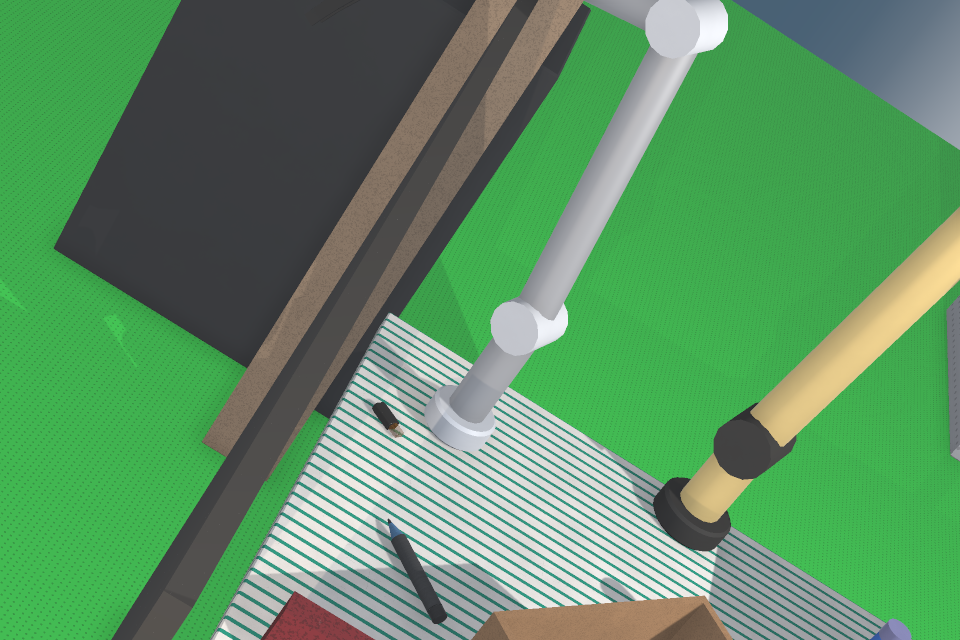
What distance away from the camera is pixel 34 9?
12.332 feet

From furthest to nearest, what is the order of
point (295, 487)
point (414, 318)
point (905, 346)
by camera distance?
point (905, 346) → point (414, 318) → point (295, 487)

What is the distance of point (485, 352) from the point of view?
6.955 ft

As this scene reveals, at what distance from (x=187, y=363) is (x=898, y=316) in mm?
1487

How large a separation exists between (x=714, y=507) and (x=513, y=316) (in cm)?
39.3

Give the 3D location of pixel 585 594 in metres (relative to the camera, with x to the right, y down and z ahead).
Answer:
(0.123, 0.319, 2.085)

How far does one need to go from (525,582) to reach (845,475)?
2.185 metres

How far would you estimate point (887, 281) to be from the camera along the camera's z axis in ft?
6.781

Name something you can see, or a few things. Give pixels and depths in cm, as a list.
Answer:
- plug (387,419): 211.7 cm

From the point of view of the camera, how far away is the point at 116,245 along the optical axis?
124.67 inches

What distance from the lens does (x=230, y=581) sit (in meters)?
2.819

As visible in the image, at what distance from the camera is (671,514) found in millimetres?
2252

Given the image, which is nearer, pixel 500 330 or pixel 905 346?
pixel 500 330

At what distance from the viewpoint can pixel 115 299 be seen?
3.189 metres

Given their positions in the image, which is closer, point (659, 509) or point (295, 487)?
point (295, 487)

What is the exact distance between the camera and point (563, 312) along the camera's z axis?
2.102 m

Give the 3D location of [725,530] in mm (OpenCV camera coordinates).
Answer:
(311, 266, 2271)

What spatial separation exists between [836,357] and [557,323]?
331 mm
